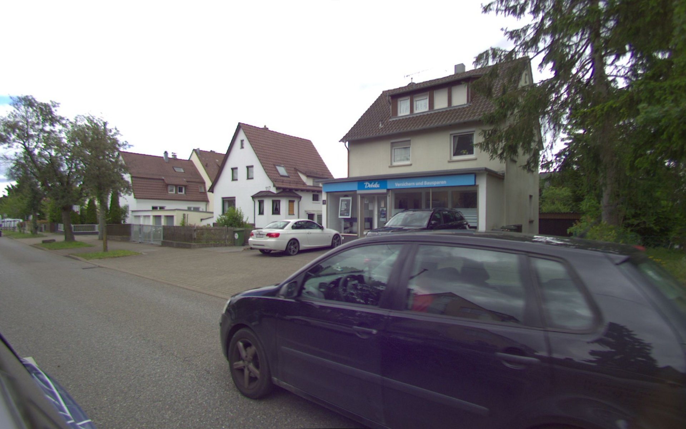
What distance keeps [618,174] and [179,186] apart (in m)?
48.4

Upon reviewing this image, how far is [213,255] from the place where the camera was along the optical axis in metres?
15.1

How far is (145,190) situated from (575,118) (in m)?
47.0

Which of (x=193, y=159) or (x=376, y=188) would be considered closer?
(x=376, y=188)

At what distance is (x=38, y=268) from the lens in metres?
12.5

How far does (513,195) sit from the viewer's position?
1640 centimetres

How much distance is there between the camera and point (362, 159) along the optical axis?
19964mm

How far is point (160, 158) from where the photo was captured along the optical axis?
165 ft

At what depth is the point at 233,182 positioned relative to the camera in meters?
32.0

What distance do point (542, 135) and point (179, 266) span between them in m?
12.8

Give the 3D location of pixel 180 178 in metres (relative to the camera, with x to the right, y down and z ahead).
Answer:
(-21.74, -4.65, 49.47)

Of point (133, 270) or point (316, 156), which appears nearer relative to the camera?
point (133, 270)

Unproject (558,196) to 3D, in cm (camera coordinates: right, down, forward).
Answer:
(2299, -167, 3707)

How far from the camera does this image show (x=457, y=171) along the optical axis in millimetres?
13762

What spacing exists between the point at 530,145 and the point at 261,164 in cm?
2211

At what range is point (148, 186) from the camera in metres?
45.4

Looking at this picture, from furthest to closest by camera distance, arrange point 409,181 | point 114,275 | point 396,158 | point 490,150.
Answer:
point 396,158, point 409,181, point 490,150, point 114,275

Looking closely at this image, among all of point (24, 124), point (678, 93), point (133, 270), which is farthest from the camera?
point (24, 124)

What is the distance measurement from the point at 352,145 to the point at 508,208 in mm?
8900

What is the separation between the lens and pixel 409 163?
60.3 feet

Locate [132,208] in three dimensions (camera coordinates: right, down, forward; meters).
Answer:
(-25.46, -0.61, 44.27)

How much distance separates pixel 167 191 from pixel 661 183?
4897cm

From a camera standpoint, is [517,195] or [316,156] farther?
[316,156]
